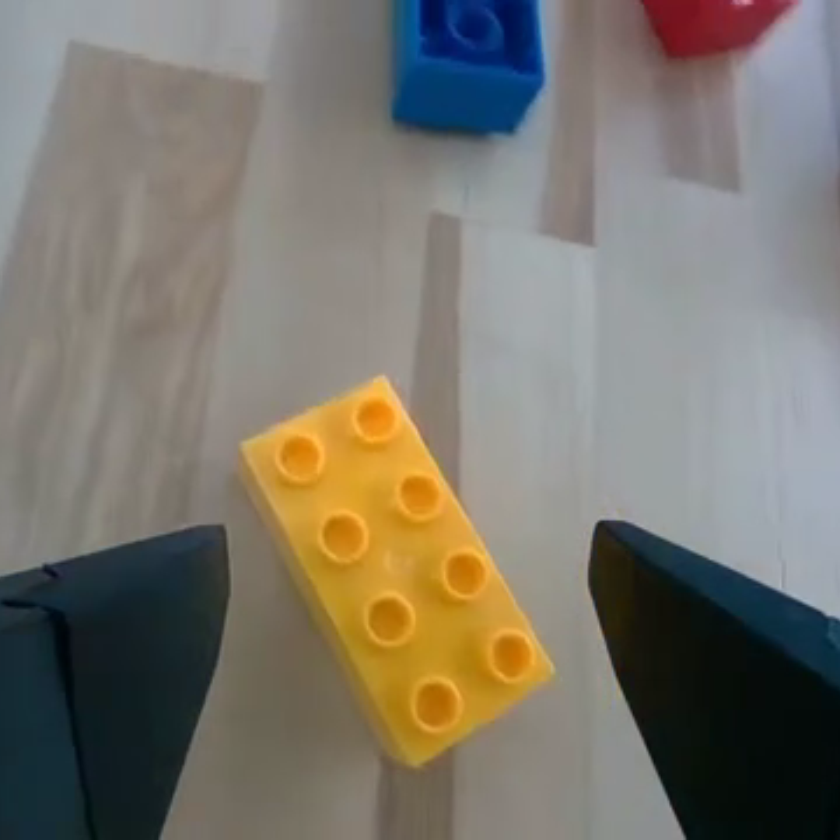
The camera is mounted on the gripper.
If I crop the image to keep only what lies right of the gripper, will the red block at (712,36) still be in the crop?
A. no
B. yes
=> B. yes
If the red block at (712,36) were turned to face the blue block at (467,43), would it be facing to the left or right in the photo?
A. left
B. right
=> A. left
Ranking the objects by how close they appear to the image's bottom edge, closest first, does the blue block at (467,43) rank above the yellow block at (425,628)?
A. yes
B. no
=> B. no
If the camera may only move in a straight line, which of the yellow block at (425,628) or the red block at (712,36) is the shorter trip to bump?
A. the yellow block
B. the red block
=> A. the yellow block
To touch the red block at (712,36), would the camera have to travel farther than the yellow block at (425,628) is from it?
A. no
B. yes
=> B. yes
